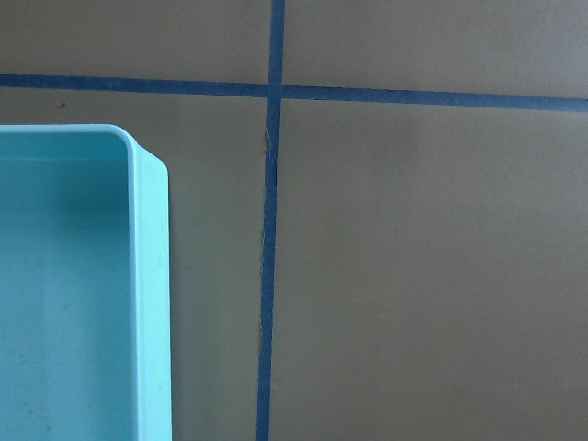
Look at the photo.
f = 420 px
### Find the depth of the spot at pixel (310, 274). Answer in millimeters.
approximately 336 mm

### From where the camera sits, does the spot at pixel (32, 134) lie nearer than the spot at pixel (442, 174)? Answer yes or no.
yes

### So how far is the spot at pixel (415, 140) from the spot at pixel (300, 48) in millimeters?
approximately 114 mm

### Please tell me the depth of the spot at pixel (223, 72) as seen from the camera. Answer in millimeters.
approximately 324 mm

